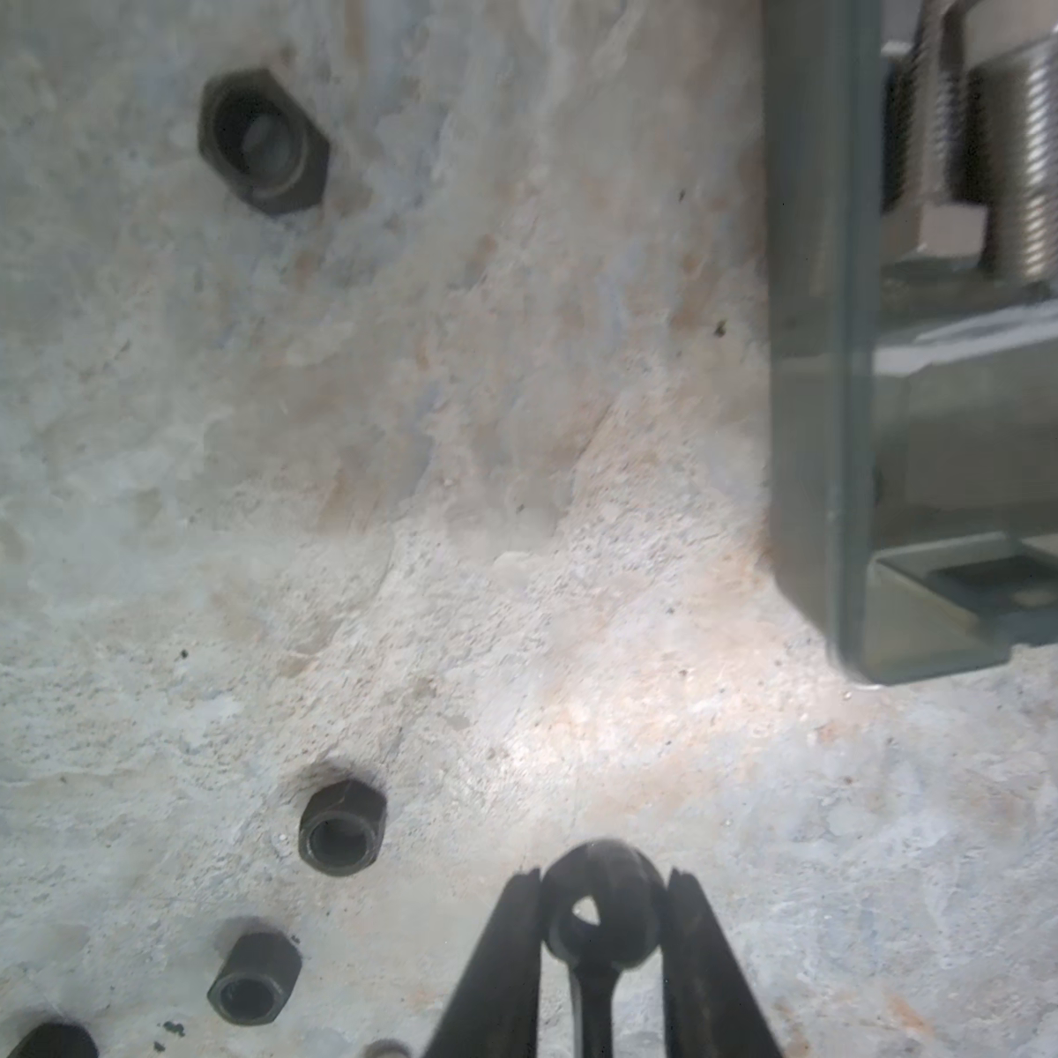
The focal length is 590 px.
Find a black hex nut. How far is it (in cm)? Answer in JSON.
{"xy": [265, 148], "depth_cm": 12.5}
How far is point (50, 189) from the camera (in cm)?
12.4
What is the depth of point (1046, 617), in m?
0.126
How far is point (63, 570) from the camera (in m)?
0.145
